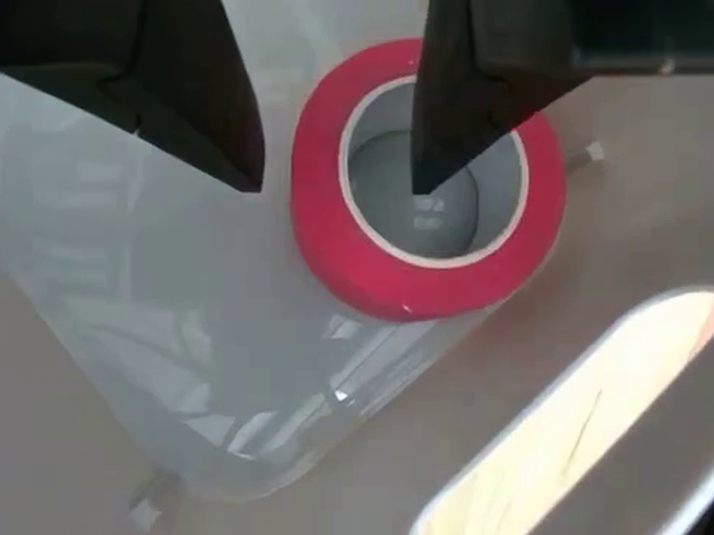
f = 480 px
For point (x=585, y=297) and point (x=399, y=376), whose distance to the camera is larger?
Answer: point (x=399, y=376)
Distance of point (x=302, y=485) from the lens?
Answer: roughly 11.1 cm
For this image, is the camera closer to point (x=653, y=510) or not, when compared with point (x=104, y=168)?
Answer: yes
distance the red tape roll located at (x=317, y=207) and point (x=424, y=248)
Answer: roughly 3.7 cm
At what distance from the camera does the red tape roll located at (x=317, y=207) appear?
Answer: roughly 9.8 cm
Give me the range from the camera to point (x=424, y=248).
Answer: roughly 12.4 cm
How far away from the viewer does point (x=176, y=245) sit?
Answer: roughly 11.7 cm
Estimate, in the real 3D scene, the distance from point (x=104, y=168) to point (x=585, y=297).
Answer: roughly 11.2 cm
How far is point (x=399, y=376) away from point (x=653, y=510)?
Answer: roughly 7.4 cm
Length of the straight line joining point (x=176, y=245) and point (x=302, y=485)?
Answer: roughly 6.3 cm
